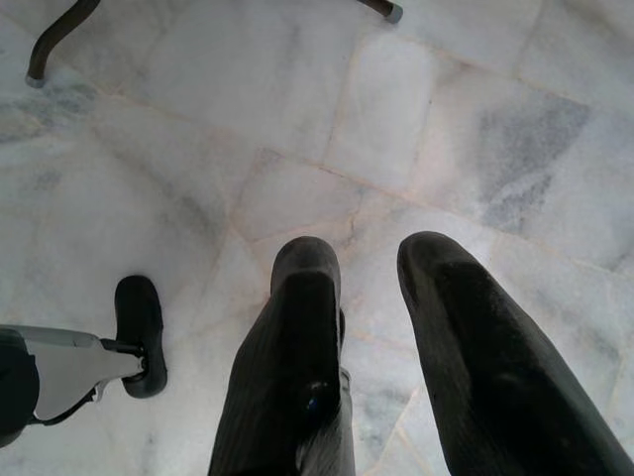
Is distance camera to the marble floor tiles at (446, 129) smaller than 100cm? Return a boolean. true
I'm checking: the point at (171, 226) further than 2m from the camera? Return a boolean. false
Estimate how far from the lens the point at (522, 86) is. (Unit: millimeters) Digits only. 668
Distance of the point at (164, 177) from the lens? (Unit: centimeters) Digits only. 67
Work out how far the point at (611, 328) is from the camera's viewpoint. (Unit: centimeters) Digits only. 65
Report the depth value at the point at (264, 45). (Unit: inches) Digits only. 27
